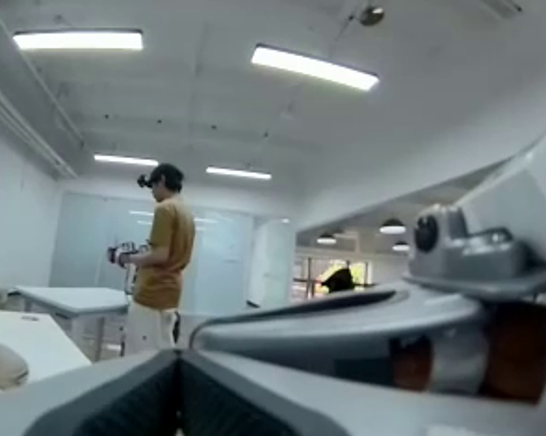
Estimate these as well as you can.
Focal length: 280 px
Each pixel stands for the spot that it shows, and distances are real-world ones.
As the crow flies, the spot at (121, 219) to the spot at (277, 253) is 11.0 feet.
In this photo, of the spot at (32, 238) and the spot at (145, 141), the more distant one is the spot at (145, 141).
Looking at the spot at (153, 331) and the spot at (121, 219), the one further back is the spot at (121, 219).
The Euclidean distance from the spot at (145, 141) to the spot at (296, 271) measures 14.4 feet.
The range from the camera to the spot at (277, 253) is 20.3 feet.
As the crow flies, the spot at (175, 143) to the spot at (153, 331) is 15.6 feet.
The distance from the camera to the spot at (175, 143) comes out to 17.6 feet.
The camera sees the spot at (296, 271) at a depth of 21.6 feet.
